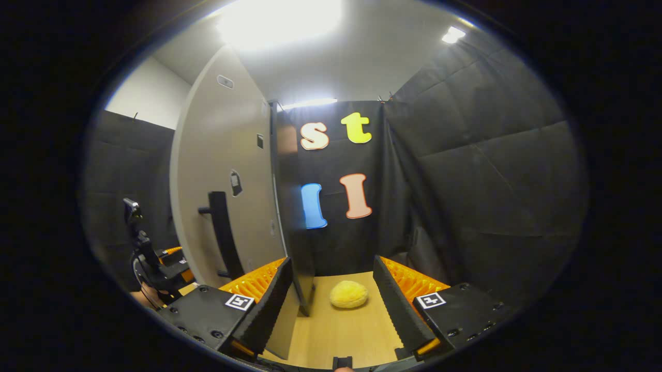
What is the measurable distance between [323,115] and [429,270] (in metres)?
1.40

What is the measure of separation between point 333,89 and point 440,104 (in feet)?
3.14

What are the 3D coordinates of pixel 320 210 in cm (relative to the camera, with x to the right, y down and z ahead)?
(-7.0, 14.5, 103.1)

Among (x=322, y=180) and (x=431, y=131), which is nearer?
(x=431, y=131)

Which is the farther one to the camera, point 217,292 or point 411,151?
point 411,151

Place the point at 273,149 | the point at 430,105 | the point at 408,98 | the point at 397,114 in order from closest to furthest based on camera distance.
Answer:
1. the point at 273,149
2. the point at 430,105
3. the point at 408,98
4. the point at 397,114

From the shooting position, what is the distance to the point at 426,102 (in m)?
0.62

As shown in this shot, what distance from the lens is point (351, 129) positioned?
1113mm

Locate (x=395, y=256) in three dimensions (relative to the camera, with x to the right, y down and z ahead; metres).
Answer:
(0.439, 0.520, 0.992)

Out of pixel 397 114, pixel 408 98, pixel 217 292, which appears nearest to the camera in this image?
pixel 217 292

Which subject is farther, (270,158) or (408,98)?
(408,98)

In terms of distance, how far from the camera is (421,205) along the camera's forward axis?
2.788 feet

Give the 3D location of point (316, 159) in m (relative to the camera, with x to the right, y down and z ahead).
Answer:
(-0.105, -0.227, 1.074)

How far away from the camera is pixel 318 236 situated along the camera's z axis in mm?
1011

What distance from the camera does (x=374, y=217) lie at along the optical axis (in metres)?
1.05

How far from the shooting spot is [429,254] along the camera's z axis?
787mm

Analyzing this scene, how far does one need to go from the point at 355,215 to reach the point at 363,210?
66 mm

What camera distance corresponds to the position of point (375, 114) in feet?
3.69

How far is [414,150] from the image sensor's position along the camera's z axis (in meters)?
0.82

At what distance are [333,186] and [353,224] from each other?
12.05 inches

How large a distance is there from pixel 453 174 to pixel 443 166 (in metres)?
0.07

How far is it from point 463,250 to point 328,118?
1.26m

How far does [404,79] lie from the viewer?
3.421 ft
